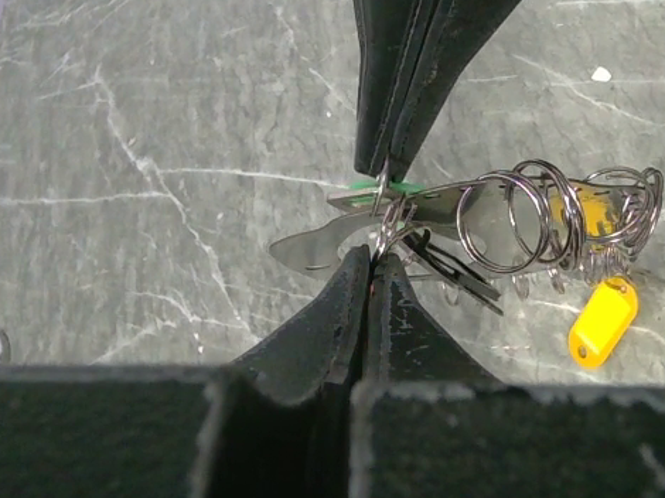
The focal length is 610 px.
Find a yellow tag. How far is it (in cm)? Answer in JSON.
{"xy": [604, 319], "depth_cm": 28.3}
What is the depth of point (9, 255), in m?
0.547
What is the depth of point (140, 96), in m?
0.532
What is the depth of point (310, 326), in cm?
9.6
